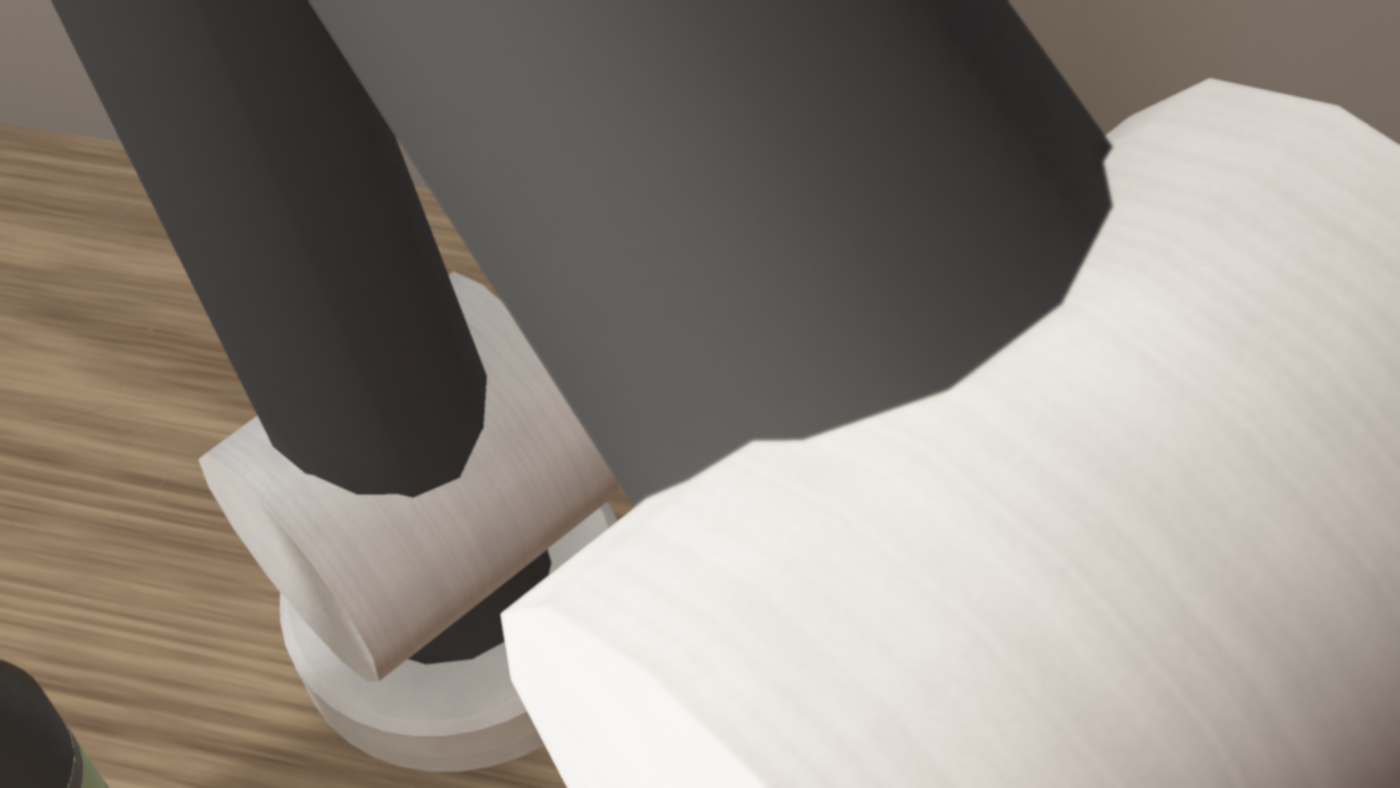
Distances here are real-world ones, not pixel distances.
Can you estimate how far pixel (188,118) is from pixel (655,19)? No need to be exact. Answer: 45 centimeters
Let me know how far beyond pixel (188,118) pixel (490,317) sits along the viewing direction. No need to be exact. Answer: 16 centimeters
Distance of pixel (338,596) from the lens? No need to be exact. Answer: 86 centimeters
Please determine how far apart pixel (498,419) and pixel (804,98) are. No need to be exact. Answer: 58 centimeters
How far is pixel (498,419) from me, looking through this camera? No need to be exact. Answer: 88 centimeters
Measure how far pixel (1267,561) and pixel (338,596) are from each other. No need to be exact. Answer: 61 centimeters
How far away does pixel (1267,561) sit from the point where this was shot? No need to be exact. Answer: 28 centimeters
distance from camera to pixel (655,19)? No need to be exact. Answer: 31 centimeters
